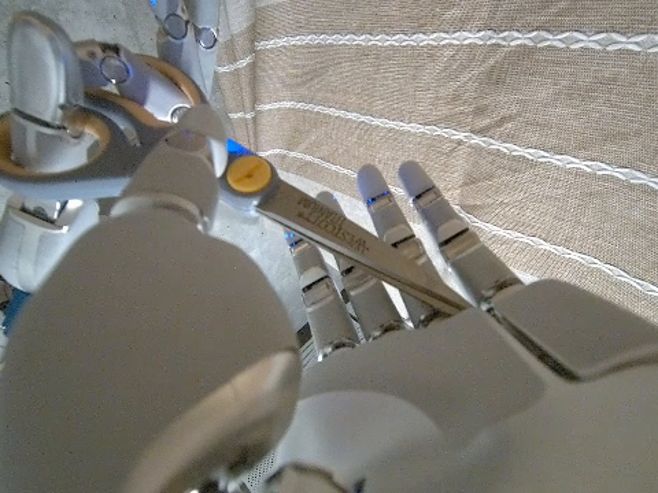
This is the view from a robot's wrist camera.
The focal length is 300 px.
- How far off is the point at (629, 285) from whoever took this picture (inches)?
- Around 13.4 in.
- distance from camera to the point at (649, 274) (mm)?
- Around 322 mm.
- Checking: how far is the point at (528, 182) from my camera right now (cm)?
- Around 37.5 cm.
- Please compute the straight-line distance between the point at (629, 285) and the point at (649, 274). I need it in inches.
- Around 0.9 in.
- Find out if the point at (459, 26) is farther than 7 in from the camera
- Yes.
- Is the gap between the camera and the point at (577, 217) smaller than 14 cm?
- No.
